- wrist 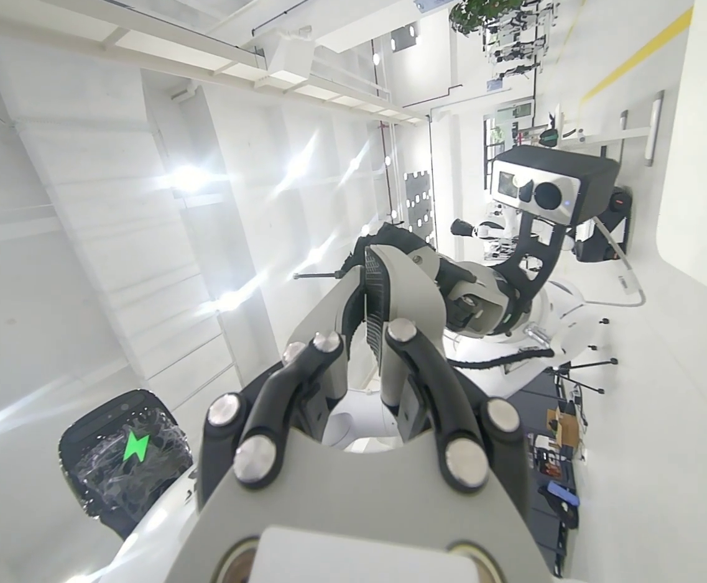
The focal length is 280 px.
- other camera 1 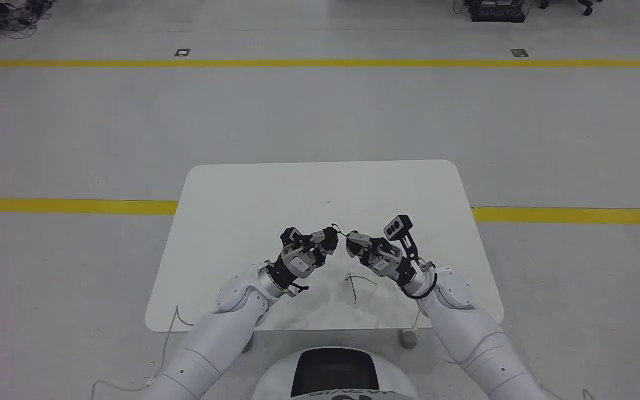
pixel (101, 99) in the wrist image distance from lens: 2.43 m
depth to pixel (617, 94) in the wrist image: 2.12 m
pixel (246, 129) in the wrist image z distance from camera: 3.86 m
